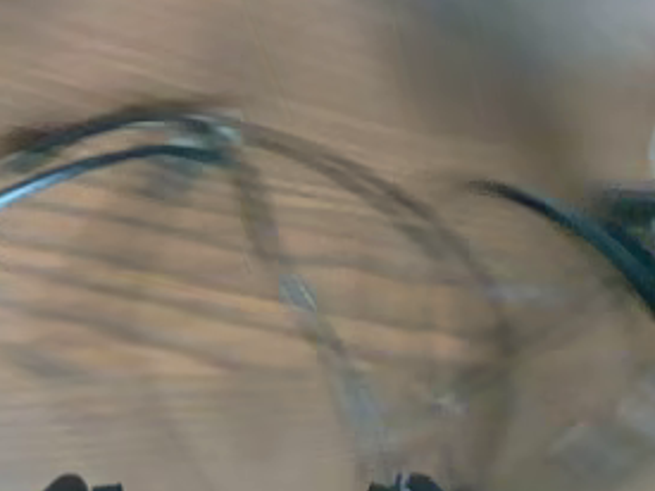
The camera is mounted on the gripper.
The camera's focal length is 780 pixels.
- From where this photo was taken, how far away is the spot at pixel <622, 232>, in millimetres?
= 284
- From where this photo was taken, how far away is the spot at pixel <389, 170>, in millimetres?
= 419
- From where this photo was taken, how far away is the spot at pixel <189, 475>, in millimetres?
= 330
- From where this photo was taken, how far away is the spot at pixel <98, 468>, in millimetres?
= 298
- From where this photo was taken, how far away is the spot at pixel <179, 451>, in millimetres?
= 325
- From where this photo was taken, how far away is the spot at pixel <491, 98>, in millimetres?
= 486
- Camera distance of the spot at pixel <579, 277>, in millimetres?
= 571
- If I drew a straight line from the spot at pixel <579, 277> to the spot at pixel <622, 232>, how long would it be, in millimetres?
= 297
